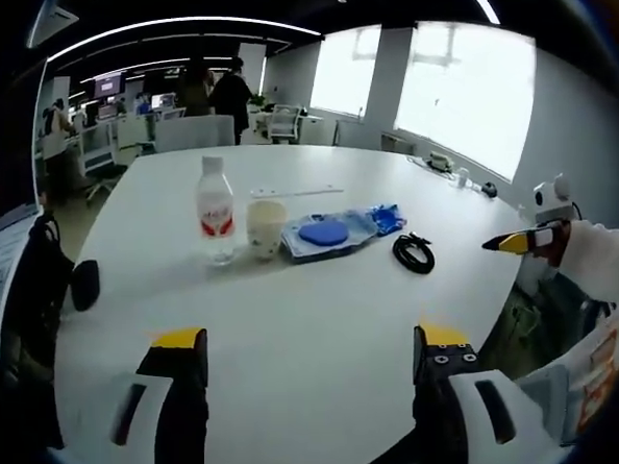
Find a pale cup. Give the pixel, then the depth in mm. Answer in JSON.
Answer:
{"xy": [266, 228], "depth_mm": 333}

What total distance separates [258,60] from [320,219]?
6.258 m

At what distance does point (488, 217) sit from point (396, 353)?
98.6cm

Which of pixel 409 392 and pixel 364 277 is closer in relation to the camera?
pixel 409 392

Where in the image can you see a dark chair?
(33, 287)

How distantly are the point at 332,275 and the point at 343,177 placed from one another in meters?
0.527

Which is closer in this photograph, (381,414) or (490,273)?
(381,414)

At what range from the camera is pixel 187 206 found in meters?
0.473

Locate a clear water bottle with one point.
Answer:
(216,209)

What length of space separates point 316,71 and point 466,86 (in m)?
3.299

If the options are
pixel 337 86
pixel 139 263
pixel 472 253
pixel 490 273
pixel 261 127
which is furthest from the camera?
pixel 337 86

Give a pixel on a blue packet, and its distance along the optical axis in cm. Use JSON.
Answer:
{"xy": [387, 218], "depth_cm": 55.2}

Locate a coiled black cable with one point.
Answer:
(413, 254)

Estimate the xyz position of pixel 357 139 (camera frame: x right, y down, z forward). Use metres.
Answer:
(0.391, -0.751, 1.642)

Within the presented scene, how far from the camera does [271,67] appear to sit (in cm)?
538.8

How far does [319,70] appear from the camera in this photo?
3.757 m

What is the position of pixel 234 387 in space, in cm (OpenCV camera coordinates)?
(-8.2, 16.9, 18.6)

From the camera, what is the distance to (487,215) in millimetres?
847

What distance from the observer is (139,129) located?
2721mm

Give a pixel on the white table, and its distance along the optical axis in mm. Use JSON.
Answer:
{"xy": [314, 308], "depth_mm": 302}

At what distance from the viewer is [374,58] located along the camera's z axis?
2610mm

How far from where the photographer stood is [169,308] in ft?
0.820

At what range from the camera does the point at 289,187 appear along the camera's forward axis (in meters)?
0.647
